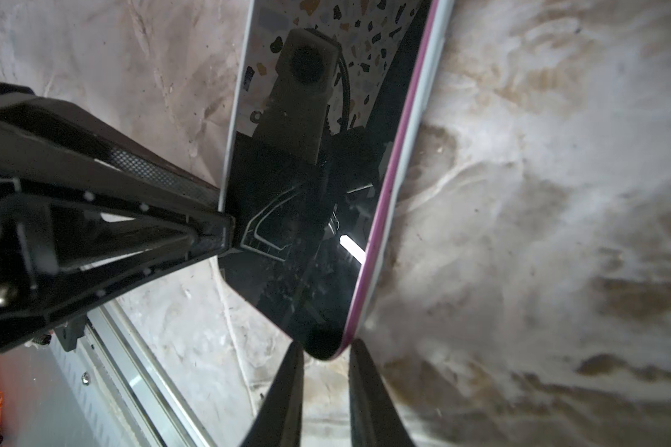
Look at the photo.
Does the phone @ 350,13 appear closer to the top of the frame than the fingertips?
yes

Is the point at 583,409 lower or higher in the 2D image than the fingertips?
lower

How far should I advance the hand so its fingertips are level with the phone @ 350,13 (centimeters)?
4 cm

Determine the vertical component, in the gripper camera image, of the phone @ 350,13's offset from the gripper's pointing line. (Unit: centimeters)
10 cm up

